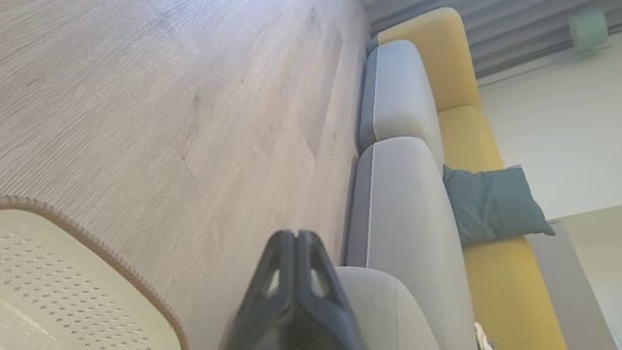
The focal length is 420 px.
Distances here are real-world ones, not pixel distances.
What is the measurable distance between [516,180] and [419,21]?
1381 mm

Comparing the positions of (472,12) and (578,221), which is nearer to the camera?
(578,221)

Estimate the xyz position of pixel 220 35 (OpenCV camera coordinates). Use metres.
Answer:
(-0.234, -0.358, 1.098)

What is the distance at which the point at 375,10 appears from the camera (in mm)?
3636

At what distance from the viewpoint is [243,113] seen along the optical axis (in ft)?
3.599

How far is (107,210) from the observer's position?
0.620 m

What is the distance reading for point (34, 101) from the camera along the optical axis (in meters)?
0.558

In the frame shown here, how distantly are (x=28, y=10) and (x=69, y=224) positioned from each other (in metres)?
0.385

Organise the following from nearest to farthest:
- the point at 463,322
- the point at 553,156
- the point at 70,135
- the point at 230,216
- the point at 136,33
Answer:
the point at 70,135, the point at 136,33, the point at 230,216, the point at 463,322, the point at 553,156

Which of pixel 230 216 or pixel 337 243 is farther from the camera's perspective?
pixel 337 243

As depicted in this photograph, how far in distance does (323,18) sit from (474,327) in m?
1.553

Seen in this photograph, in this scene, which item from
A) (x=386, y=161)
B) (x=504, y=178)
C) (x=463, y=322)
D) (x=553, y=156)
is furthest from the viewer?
(x=553, y=156)

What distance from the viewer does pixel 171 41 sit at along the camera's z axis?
886mm

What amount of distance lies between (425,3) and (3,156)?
11.879ft

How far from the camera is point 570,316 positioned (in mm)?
1830

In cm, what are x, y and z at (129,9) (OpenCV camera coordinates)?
(-33.9, -30.9, 78.8)

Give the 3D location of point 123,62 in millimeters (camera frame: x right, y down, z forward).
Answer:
(-328, -196, 736)

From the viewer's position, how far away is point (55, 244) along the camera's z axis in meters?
0.396

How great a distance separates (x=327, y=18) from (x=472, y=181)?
111.4cm

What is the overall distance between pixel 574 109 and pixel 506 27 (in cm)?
99.4

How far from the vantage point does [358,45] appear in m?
2.827

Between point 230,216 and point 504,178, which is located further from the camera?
point 504,178

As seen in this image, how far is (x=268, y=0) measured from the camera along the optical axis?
4.872 feet
